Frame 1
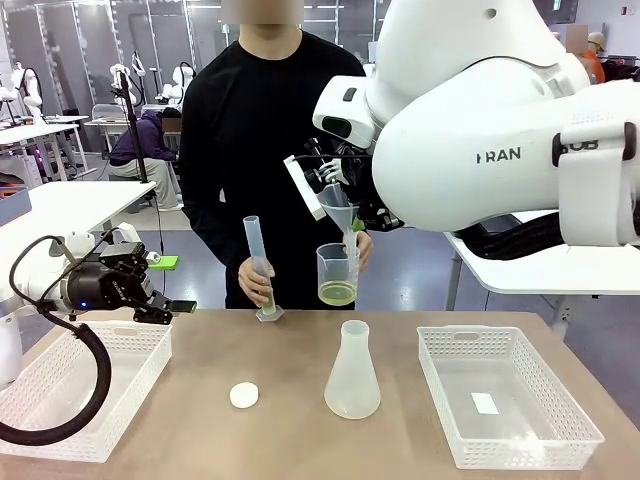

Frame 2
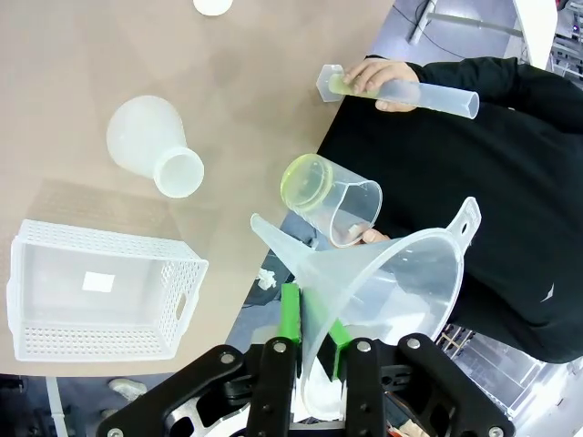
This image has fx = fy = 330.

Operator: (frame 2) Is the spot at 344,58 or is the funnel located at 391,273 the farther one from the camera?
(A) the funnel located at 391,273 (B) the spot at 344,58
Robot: (B)
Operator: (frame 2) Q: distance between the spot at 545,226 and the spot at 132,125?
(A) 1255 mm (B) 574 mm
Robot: (B)
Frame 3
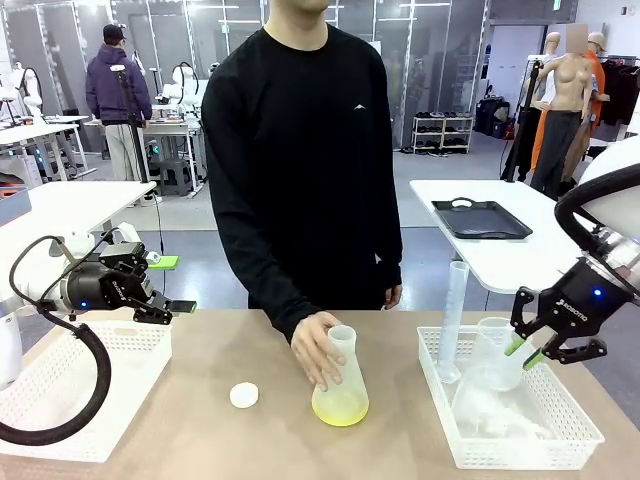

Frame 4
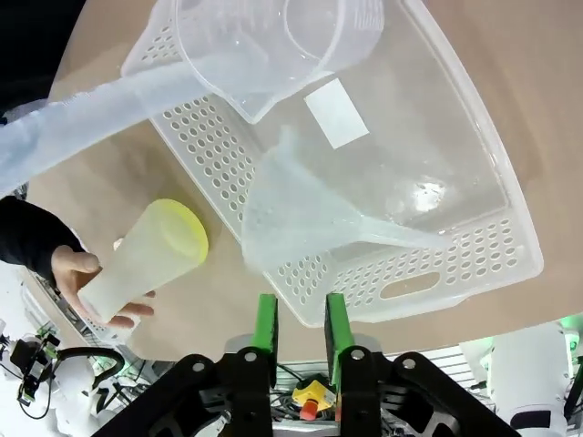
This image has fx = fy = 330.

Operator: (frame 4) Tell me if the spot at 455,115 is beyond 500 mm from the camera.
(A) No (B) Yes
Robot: (A)
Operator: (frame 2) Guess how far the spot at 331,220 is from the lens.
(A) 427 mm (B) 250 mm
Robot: (A)
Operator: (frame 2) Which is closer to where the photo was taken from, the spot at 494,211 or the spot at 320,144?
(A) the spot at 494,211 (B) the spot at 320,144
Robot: (A)
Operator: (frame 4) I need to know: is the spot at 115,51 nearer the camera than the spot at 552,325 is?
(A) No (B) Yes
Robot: (B)
